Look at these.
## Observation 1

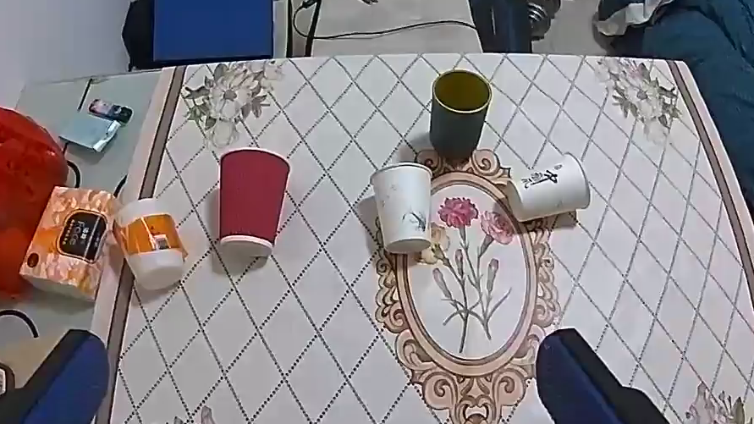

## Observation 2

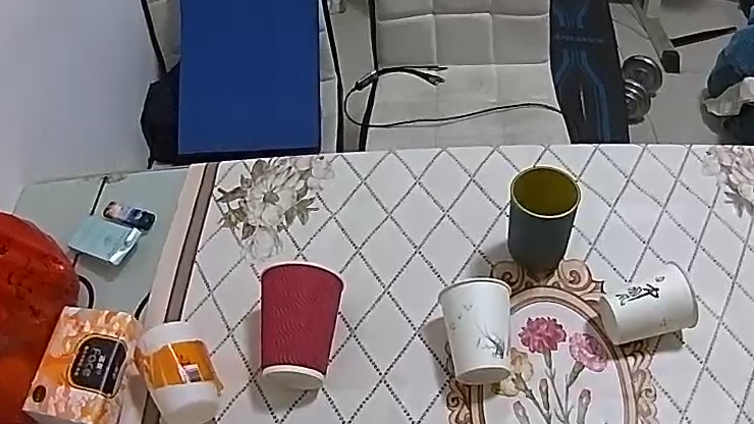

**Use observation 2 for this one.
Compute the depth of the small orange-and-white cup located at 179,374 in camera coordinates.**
0.599m

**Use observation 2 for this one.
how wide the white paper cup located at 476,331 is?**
0.066m

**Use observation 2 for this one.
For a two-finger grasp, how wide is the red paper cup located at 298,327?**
0.075m

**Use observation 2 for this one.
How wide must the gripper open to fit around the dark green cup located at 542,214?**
0.068m

